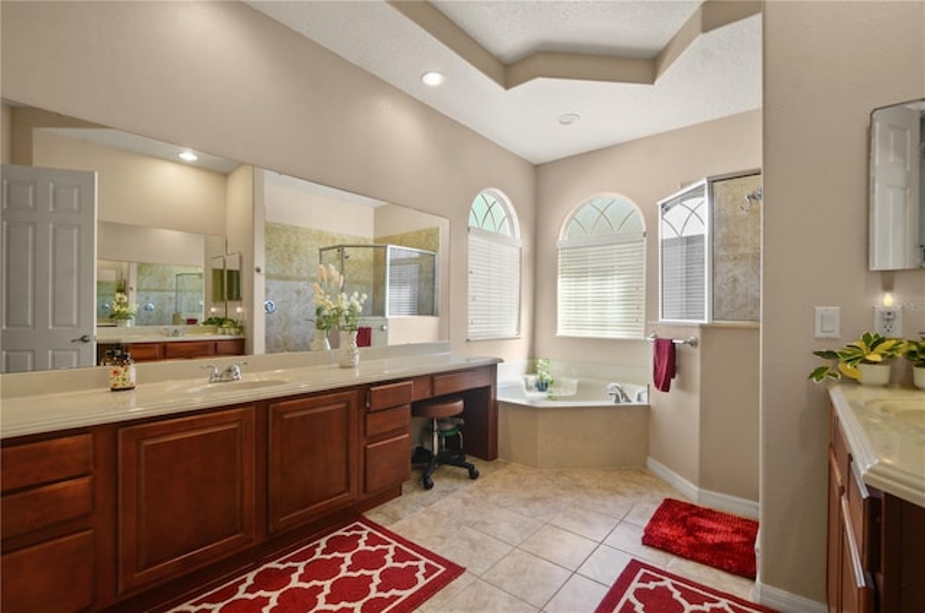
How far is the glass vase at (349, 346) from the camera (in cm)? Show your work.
Edge pixels: (348, 329), (348, 368)
Physical span ≈ 24.6 cm
Span in the image = 368 − 329 = 39 px
Focal length ≈ 410 px
Distance from the camera = focal length × physical span / span in the image = 410 × 24.6 / 39 = 258.6 cm
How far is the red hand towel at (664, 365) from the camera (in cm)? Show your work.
Edge pixels: (664, 338), (664, 392)
Physical span ≈ 37.9 cm
Span in the image = 392 − 338 = 54 px
Distance from the camera = focal length × physical span / span in the image = 410 × 37.9 / 54 = 287.8 cm
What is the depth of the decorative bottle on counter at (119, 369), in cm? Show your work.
Edge pixels: (118, 347), (123, 391)
Physical span ≈ 19.2 cm
Span in the image = √((123 − 118)² + (391 − 347)²) = 44 px
Distance from the camera = focal length × physical span / span in the image = 410 × 19.2 / 44 = 178.9 cm
